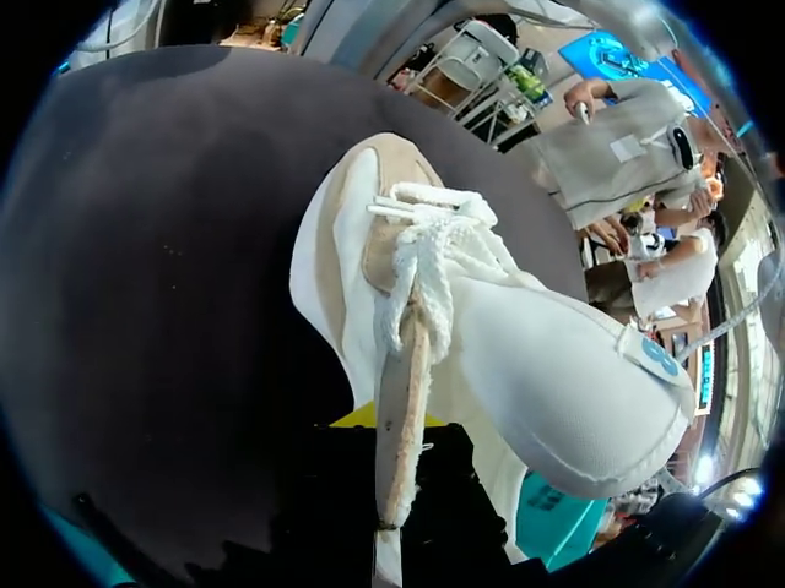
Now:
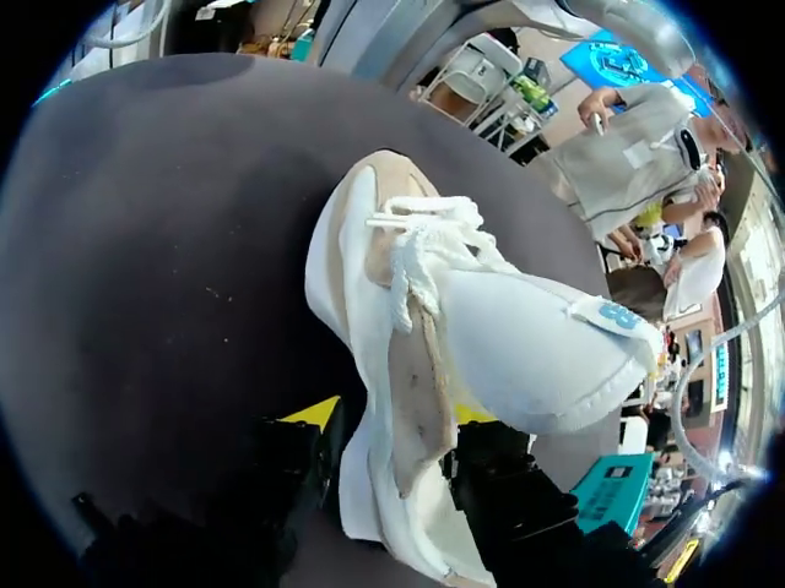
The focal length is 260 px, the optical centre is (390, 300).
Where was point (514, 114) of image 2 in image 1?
[507, 102]
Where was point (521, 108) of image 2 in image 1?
[515, 96]
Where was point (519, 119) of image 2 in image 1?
[512, 107]
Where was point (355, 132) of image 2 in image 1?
[308, 114]
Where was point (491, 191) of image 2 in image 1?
[447, 169]
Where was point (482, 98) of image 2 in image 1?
[476, 85]
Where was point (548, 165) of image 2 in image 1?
[530, 152]
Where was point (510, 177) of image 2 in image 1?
[475, 157]
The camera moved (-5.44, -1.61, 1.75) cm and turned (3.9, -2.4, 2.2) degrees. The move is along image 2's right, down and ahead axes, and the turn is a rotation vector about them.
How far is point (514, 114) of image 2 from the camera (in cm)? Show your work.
Same point in image 1: (507, 102)
Lens distortion: too large to triangulate
Estimated depth ≈ 139.1 cm
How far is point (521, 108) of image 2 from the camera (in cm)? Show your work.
Same point in image 1: (515, 96)
Lens distortion: too large to triangulate
Estimated depth ≈ 131.5 cm
